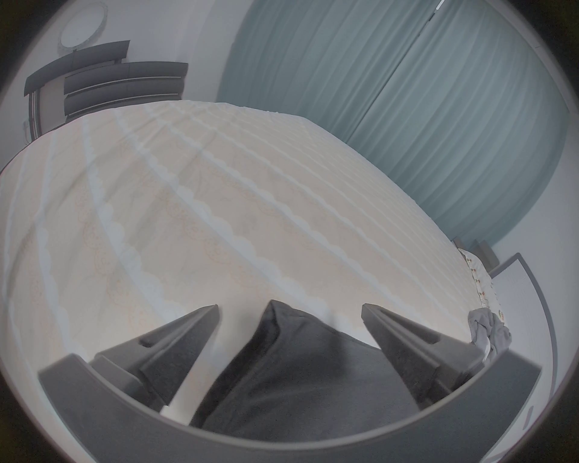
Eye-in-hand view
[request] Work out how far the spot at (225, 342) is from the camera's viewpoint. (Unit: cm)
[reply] Approx. 8.2 cm
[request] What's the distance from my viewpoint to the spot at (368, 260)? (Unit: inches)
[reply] Approx. 7.8 in
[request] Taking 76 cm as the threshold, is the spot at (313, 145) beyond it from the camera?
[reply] Nope
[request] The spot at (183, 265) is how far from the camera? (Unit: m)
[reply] Approx. 0.100 m
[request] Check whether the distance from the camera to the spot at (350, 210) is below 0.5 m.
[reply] Yep
